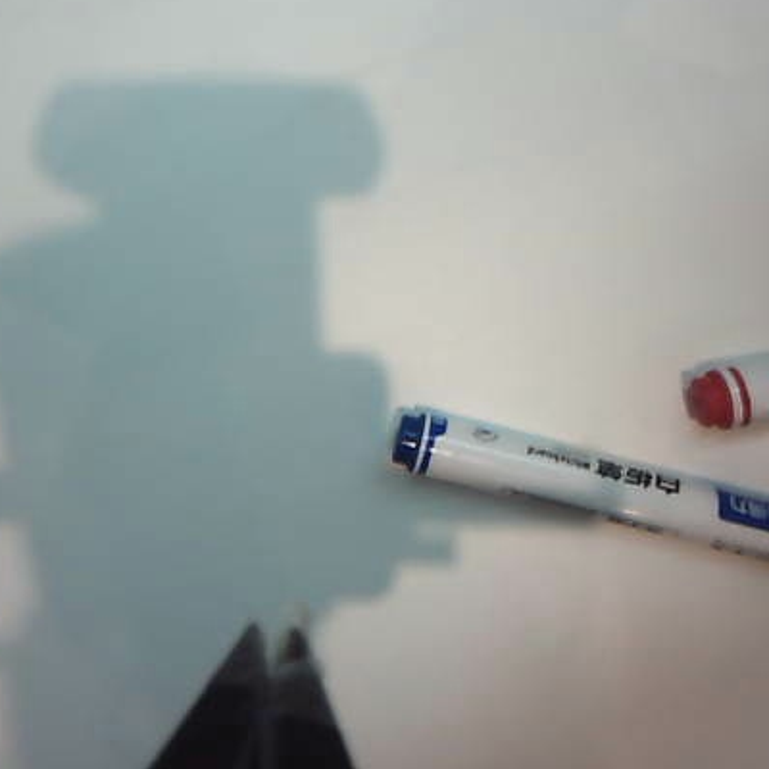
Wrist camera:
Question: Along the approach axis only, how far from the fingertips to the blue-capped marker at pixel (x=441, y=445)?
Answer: 107 mm

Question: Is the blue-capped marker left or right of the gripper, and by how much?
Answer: 29 mm right

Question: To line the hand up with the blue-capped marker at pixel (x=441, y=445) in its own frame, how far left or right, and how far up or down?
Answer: 29 mm right, then 53 mm down

